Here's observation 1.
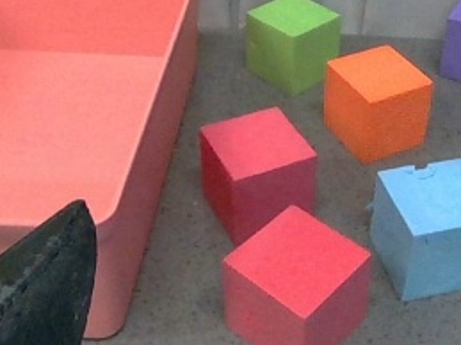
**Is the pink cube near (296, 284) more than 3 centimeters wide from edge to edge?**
Yes.

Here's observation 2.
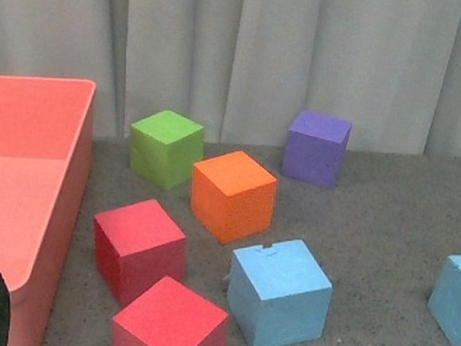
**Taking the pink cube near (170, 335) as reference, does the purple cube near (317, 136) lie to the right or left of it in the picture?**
Right.

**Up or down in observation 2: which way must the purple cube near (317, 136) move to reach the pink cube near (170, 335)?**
Down.

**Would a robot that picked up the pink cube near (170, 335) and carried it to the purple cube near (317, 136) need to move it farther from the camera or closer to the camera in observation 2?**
Farther.

